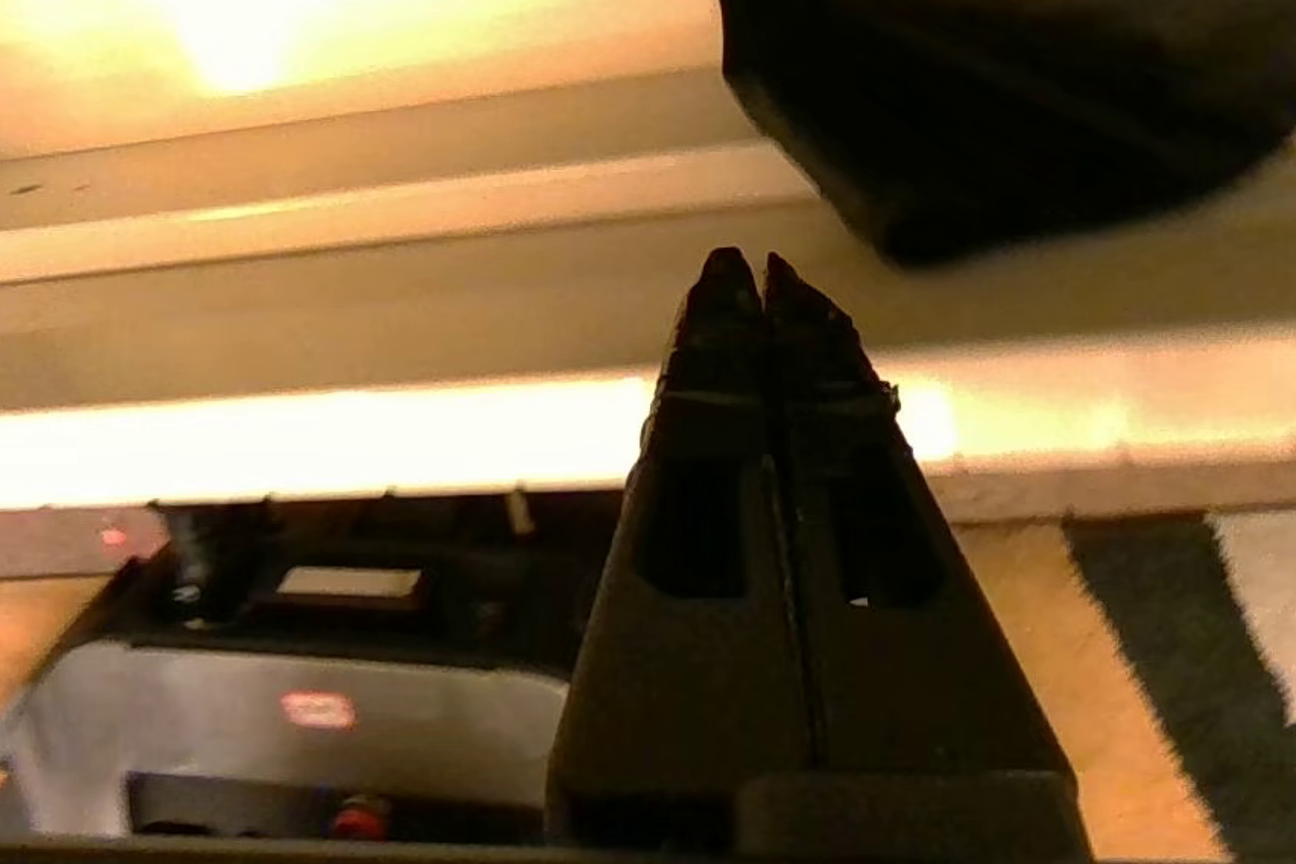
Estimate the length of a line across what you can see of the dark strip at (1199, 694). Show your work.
Actual size ≈ 7.7 cm
Edges: (1157, 713), (1266, 667)
Apparent size = √((1266 − 1157)² + (713 − 667)²) = 118 px
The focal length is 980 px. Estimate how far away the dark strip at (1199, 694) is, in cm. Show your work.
Depth = focal length × actual size ÷ apparent size = 980 × 7.7 ÷ 118 = 63.9 cm
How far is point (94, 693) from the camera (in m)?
0.46
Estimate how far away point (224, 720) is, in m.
0.45
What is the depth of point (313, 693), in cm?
43.0
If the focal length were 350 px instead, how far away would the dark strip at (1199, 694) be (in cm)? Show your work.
Depth = focal length × actual size ÷ apparent size = 350 × 7.7 ÷ 118 = 22.8 cm
